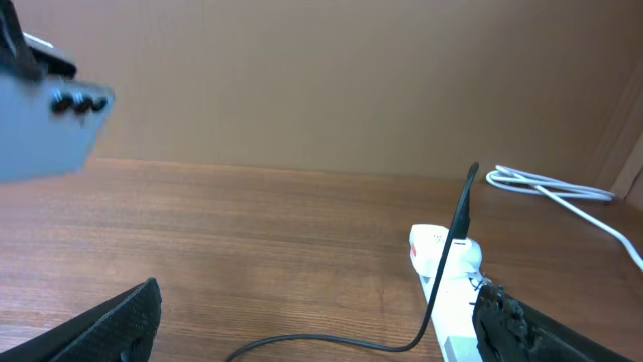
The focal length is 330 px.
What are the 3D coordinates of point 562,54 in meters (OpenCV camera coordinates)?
(0.408, -0.209, 0.539)

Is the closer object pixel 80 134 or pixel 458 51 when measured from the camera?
pixel 80 134

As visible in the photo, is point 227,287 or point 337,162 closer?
point 227,287

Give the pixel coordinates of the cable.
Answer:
(333, 339)

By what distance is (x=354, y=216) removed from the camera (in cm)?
49.3

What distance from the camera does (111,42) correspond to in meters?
0.56

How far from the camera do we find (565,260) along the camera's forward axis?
42.1 cm

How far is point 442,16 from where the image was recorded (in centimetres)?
52.2

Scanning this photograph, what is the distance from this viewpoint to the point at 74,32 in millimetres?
553

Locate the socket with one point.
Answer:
[447,277]

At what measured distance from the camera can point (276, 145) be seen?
2.060ft

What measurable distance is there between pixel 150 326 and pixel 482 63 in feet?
2.01

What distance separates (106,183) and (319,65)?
16.37 inches

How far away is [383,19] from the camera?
1.728ft

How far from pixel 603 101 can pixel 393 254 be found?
49.5cm

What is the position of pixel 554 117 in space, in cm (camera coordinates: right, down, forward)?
(42.7, -11.4, 58.5)

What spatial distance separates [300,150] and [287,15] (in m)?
0.23

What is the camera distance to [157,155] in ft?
2.12

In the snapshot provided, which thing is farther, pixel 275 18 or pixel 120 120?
pixel 120 120
